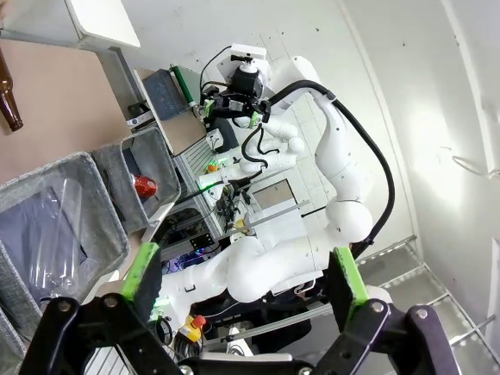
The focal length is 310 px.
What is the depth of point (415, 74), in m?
2.258
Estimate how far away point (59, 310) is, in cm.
8.9
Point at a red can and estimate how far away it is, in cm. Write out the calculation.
Pixel: (146, 186)
Edges: (138, 175), (151, 196)
Apparent span = √((151 - 138)² + (196 - 175)²) = 25 px
True span ≈ 7.2 cm
Depth = focal length · true span / apparent span = 310 · 7.2 / 25 = 89.3 cm
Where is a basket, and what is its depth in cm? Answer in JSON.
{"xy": [161, 160], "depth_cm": 95.0}
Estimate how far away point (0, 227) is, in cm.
39.2
